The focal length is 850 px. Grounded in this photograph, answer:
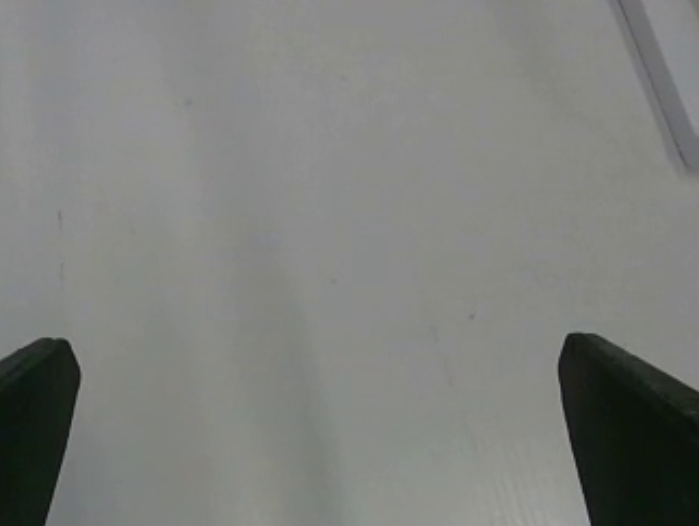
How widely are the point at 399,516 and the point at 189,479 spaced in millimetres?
93

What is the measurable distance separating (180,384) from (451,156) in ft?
0.587

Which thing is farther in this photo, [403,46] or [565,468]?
[403,46]

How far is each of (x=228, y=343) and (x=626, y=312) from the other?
19.7cm

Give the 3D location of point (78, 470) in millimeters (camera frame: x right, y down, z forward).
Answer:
(-115, 88, 355)

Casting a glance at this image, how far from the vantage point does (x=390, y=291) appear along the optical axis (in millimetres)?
406

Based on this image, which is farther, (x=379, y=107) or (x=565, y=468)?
(x=379, y=107)

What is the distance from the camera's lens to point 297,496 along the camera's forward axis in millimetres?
367

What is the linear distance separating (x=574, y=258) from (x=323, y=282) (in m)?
0.129

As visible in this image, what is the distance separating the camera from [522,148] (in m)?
0.447

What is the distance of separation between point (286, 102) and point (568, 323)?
0.179 metres

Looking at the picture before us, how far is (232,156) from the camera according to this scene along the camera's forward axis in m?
0.418

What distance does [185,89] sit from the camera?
0.427m

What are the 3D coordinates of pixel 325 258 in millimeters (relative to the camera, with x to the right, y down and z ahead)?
(-12, -2, 406)

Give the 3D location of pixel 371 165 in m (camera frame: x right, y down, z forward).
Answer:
(0.011, -0.049, 0.429)

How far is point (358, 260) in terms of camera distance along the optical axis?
1.340ft

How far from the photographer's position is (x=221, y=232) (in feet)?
1.319

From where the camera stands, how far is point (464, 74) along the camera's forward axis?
458 mm

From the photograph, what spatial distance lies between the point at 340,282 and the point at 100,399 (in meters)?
0.122

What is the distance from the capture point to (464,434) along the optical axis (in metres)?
0.389
